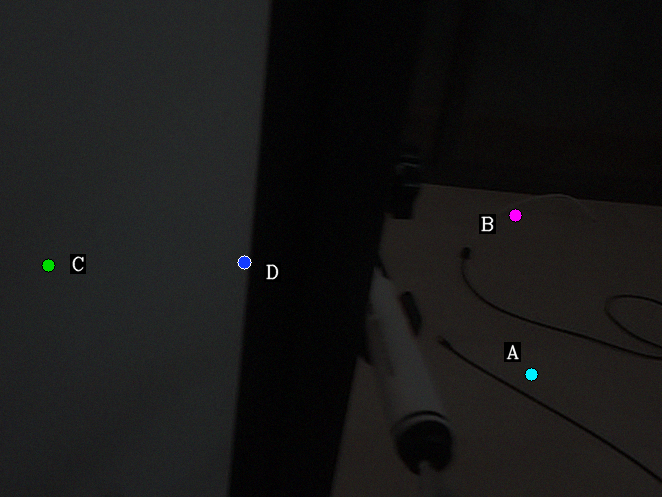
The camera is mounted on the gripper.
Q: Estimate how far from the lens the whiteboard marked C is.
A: 197 mm
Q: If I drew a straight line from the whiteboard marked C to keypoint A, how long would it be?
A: 1523 mm
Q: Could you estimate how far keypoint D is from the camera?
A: 204 mm
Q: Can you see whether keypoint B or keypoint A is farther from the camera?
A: Keypoint B
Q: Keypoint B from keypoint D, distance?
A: 2247 mm
